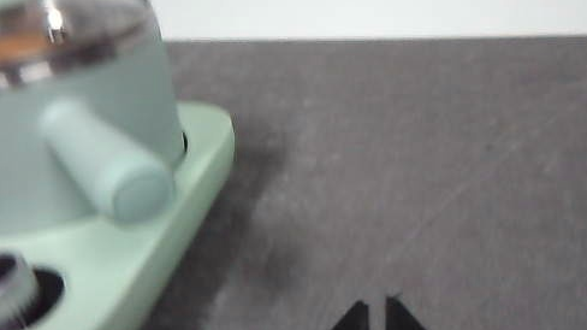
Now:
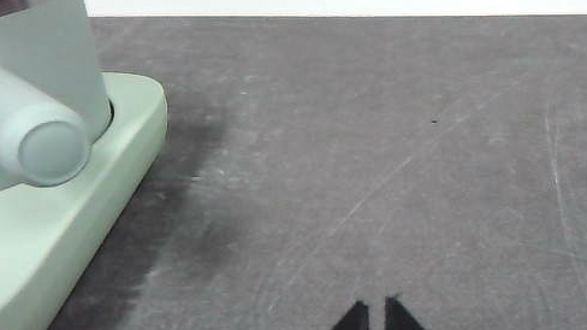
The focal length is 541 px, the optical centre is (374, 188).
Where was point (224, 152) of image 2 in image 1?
[285, 177]
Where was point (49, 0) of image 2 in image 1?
[134, 50]
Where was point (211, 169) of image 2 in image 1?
[273, 194]
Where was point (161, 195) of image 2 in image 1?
[228, 220]
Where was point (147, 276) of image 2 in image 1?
[215, 299]
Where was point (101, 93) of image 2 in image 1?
[176, 127]
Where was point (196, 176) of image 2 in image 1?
[260, 201]
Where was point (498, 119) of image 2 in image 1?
[554, 146]
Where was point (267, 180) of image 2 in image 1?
[326, 206]
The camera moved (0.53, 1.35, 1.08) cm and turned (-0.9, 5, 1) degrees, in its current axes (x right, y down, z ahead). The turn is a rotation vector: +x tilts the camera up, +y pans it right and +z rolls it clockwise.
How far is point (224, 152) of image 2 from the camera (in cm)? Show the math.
Match in image 1: (285, 177)
Lens distortion: small
With the camera's turn undone = (285, 177) rotated by (0.9, -5, -1) degrees = (235, 170)
Parallax in y = 170 - 152 = 18 px
Pixels from centre = 170 - 188 = -18 px
Depth = (focal length * move down - pixels from centre * move ahead) / parallax = (541 * 1.35 - (-18) * 1.08) / 18 = (730.35 - (-19.44)) / 18 = 749.79 / 18 = 41.7 cm
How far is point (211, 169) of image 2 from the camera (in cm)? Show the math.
Match in image 1: (273, 194)
Lens distortion: small
With the camera's turn undone = (273, 194) rotated by (0.9, -5, -1) degrees = (223, 188)
Parallax in y = 188 - 169 = 19 px
Pixels from centre = 188 - 188 = 0 px
Depth = (focal length * move down - pixels from centre * move ahead) / parallax = (541 * 1.35 - 0 * 1.08) / 19 = (730.35 - 0) / 19 = 730.35 / 19 = 38.4 cm
